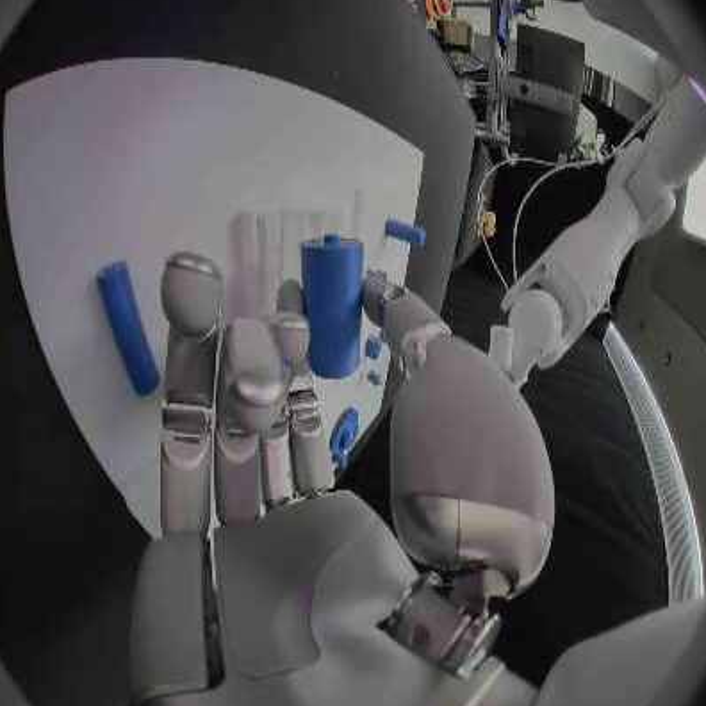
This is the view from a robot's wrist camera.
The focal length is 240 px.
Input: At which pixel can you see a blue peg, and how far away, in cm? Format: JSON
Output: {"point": [127, 325], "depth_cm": 7.1}
